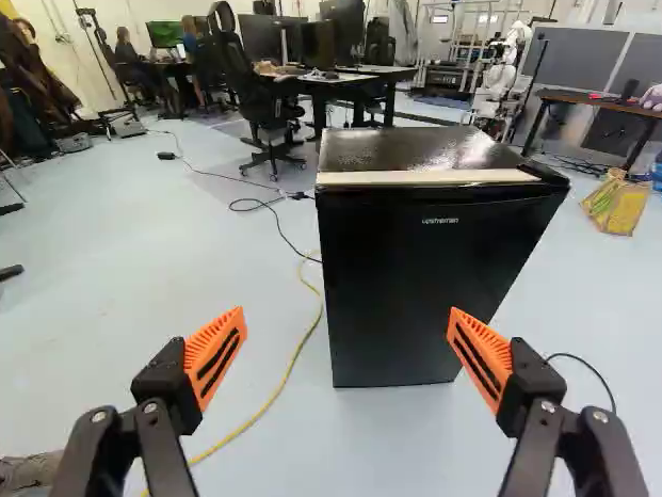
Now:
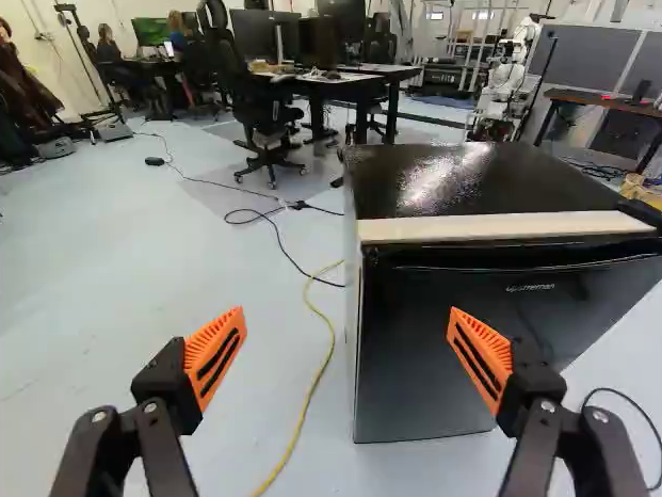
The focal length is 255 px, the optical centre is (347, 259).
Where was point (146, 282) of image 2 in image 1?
[158, 259]
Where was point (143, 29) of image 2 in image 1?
[156, 32]
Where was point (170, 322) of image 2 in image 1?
[178, 292]
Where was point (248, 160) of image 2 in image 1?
[253, 155]
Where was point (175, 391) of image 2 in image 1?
on the gripper
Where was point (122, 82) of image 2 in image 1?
[136, 82]
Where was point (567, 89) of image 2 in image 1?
[559, 89]
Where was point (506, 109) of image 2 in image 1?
[499, 108]
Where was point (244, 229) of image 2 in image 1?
[247, 216]
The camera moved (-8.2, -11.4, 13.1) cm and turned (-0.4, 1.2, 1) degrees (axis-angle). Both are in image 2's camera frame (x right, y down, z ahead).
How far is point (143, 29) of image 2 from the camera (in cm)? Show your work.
Match in image 1: (156, 32)
Lens distortion: too large to triangulate
Estimated depth ≈ 316.2 cm
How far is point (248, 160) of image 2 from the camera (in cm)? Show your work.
Match in image 1: (253, 155)
Lens distortion: small
Without the rotation = (253, 155) rotated by (0.4, -1.2, -1) degrees = (245, 154)
Shift in y = 154 - 160 = -6 px, too small to triangulate
Estimated depth ≈ 248.8 cm
